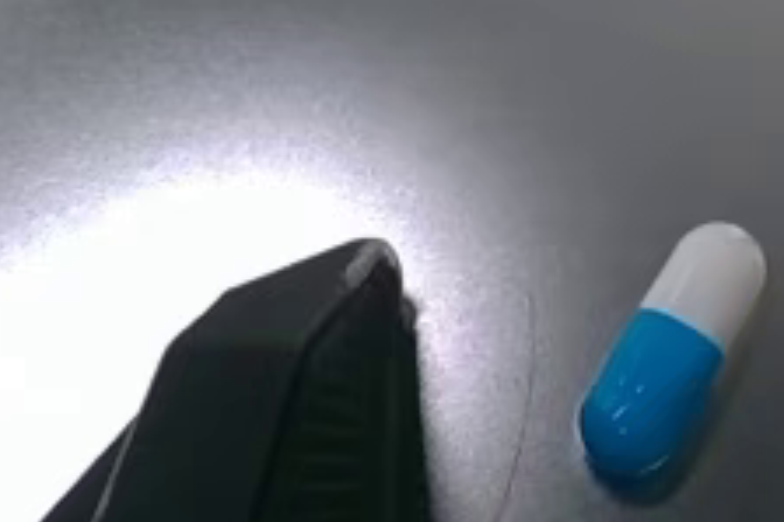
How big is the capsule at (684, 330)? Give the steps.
True span: about 2.2 cm
Edges: (605, 478), (739, 229)
Span in the image = sqrt((739 - 605)^2 + (478 - 229)^2) = 283 px
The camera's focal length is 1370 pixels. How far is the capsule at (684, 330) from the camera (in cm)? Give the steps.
Depth = focal length * true span / span in the image = 1370 * 2.2 / 283 = 10.7 cm
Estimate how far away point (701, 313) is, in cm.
10.3
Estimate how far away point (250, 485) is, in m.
0.07
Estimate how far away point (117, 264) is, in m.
0.11
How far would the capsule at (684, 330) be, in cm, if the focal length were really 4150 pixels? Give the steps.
Depth = focal length * true span / span in the image = 4150 * 2.2 / 283 = 32.3 cm
